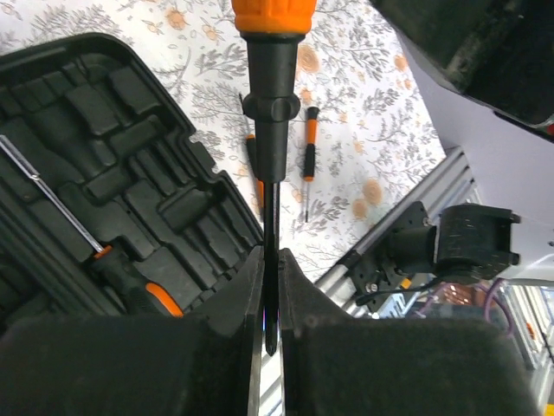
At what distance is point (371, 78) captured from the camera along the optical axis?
0.520 m

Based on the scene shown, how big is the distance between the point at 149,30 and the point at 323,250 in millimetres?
296

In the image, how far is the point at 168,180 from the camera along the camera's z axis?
28.3 cm

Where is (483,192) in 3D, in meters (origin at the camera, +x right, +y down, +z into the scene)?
(0.420, -0.041, 0.684)

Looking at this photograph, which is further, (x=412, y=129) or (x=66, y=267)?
(x=412, y=129)

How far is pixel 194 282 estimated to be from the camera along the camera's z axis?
0.955 feet

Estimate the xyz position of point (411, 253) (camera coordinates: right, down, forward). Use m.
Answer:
(0.174, 0.053, 0.440)

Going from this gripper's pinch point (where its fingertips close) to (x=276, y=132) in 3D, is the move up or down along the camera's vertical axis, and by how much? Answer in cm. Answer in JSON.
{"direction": "up", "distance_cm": 4.2}

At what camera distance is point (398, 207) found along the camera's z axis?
0.511 m

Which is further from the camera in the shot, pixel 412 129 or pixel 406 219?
pixel 412 129

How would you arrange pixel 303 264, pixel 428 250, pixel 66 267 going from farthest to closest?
pixel 428 250 → pixel 303 264 → pixel 66 267

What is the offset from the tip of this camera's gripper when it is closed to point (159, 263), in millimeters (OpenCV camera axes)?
(-94, 23, 125)

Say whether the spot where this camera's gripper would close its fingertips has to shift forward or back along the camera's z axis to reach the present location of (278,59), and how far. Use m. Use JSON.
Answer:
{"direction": "back", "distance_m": 0.062}

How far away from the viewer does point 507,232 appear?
1.184 feet

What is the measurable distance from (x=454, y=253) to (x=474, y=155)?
14.73 inches

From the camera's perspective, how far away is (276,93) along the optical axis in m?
0.091

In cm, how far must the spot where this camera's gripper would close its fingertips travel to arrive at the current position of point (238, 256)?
16.9

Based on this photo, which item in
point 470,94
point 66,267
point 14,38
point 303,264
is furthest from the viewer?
point 303,264

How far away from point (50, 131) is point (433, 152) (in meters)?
0.570

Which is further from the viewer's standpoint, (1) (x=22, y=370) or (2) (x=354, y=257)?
(2) (x=354, y=257)

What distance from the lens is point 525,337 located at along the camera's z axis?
2.342 feet

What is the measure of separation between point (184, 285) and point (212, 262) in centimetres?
3.1

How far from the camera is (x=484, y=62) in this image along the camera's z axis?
146mm

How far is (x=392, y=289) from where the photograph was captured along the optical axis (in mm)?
461

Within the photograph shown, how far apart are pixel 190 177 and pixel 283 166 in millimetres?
209

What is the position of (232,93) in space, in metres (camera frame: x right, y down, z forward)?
(-0.050, -0.130, 0.364)

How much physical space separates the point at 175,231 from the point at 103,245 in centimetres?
5.6
